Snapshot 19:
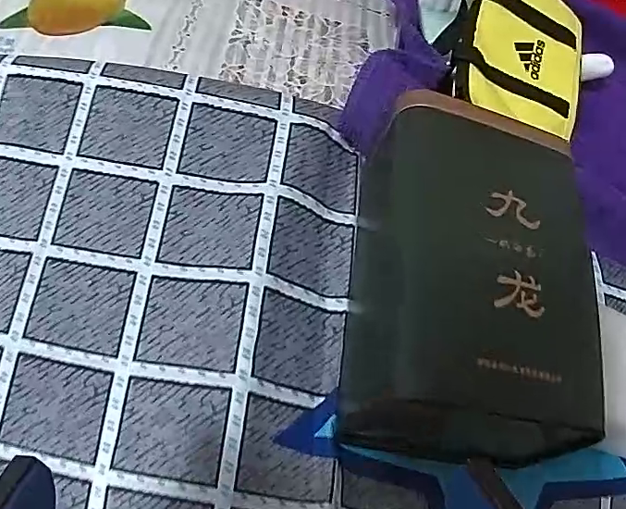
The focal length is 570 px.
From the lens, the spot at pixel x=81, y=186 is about eight inches away.
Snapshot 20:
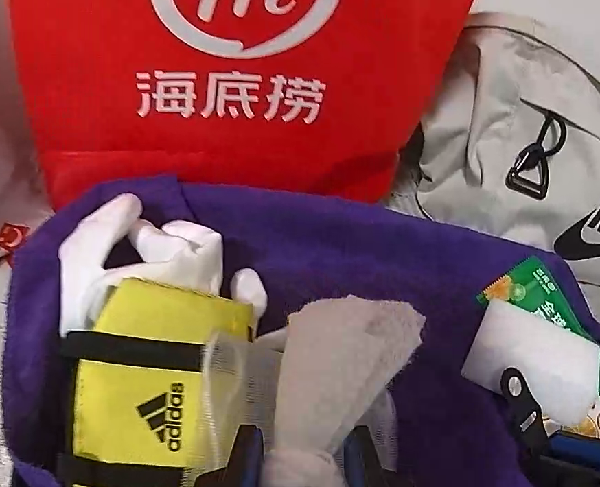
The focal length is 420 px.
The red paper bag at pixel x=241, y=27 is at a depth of seven inches.
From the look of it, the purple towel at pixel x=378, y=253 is ten inches from the camera.
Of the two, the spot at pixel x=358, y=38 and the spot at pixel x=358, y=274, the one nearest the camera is the spot at pixel x=358, y=38.
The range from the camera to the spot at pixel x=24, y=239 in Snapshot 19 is eight inches.
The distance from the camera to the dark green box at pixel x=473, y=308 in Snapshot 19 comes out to six inches.
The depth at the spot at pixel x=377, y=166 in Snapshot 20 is ten inches.
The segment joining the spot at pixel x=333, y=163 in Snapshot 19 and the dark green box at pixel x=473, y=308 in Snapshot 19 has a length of four inches.
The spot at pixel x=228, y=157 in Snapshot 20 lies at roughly nine inches from the camera.
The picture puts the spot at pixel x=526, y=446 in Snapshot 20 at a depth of seven inches.
